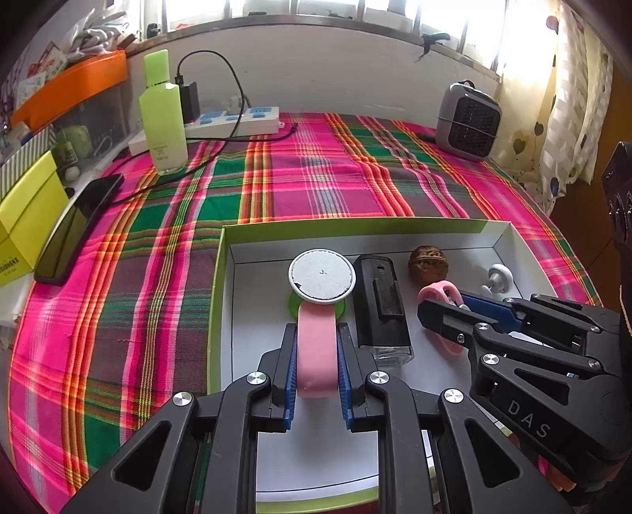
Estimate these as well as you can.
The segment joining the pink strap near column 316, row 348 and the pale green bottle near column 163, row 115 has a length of 27cm.
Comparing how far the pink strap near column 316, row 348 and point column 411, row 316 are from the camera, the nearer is the pink strap near column 316, row 348.
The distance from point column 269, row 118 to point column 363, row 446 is 38cm.
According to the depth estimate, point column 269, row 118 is 30cm from the camera.
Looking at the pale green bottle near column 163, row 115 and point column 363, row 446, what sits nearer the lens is point column 363, row 446.
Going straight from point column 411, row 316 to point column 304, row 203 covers 13cm.
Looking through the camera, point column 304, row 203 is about 21cm away.
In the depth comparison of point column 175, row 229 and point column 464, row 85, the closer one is point column 175, row 229.
